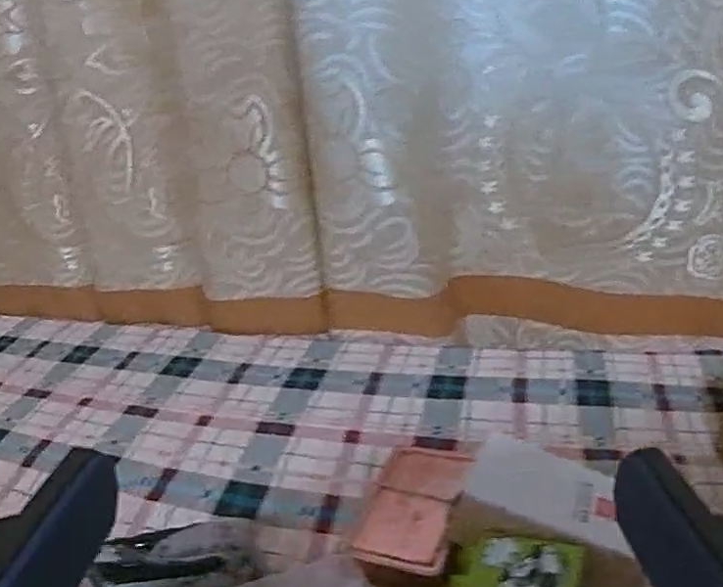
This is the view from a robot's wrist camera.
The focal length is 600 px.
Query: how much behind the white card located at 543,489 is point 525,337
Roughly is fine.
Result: 7 inches
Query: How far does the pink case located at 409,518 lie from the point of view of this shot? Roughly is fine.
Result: 9 inches
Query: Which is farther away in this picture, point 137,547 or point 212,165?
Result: point 212,165
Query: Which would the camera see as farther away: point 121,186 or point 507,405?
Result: point 121,186
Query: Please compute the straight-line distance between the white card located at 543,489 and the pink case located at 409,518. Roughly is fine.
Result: 2 inches
